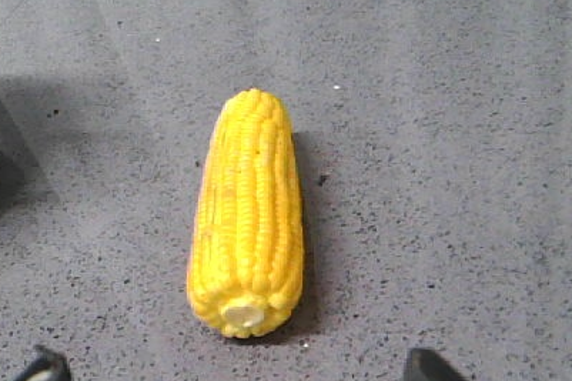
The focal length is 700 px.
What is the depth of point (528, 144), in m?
0.37
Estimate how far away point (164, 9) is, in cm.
61.4
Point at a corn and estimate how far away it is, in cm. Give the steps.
Pixel: (247, 214)
Edges: (196, 207), (303, 220)
Size in pixels = √((303 - 196)² + (220 - 207)²) = 108 px
Physical size ≈ 4.9 cm
Depth = focal length · physical size / size in pixels = 700 · 4.9 / 108 = 31.8 cm
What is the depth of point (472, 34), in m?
0.47
